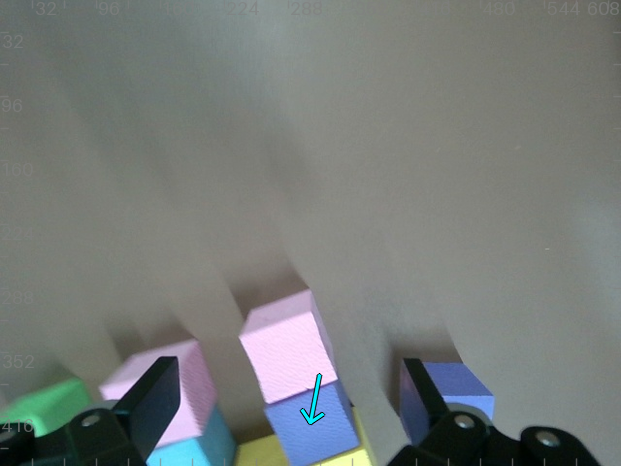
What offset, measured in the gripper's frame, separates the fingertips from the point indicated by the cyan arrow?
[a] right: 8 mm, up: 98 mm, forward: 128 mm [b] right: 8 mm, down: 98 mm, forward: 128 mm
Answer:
b
